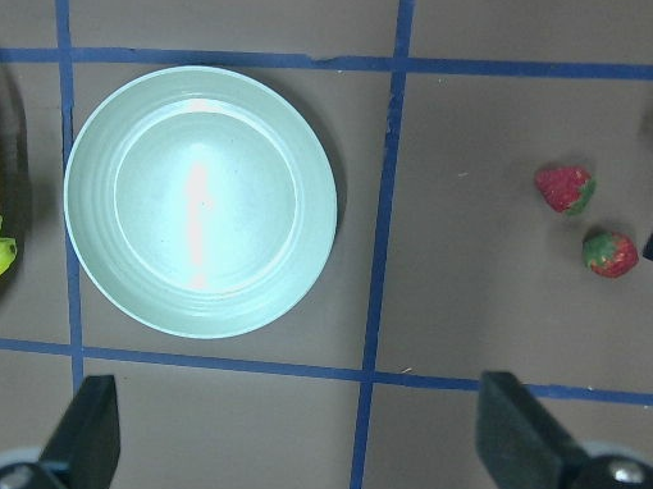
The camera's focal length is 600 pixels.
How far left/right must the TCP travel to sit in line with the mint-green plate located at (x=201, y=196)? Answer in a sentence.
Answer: With respect to the gripper tips, the lateral displacement of the mint-green plate is 5.6 cm to the left.
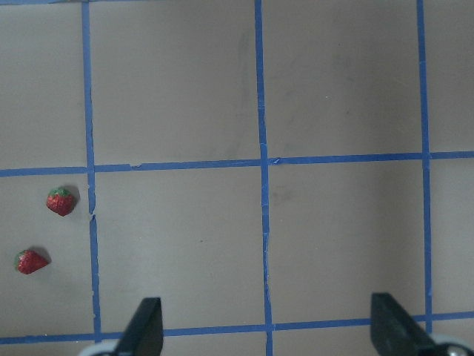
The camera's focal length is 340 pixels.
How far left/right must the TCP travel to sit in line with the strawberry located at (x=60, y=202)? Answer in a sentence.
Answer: With respect to the gripper tips, the lateral displacement of the strawberry located at (x=60, y=202) is 24.9 cm to the left.
